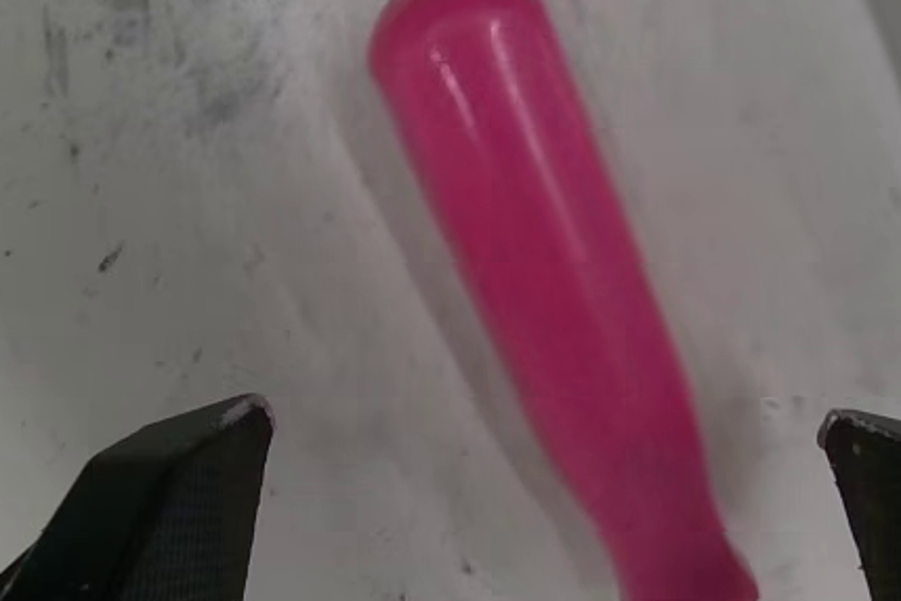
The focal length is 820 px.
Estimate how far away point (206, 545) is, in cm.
7.9
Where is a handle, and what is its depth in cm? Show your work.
Pixel: (555, 387)
Edge pixels: (490, 333), (641, 269)
Size in pixels = sqrt((641 - 490)**2 + (333 - 269)**2) = 164 px
True size ~ 1.8 cm
Distance from the camera = focal length * true size / size in pixels = 820 * 1.8 / 164 = 9.0 cm
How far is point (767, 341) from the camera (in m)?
0.11
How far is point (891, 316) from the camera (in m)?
0.11
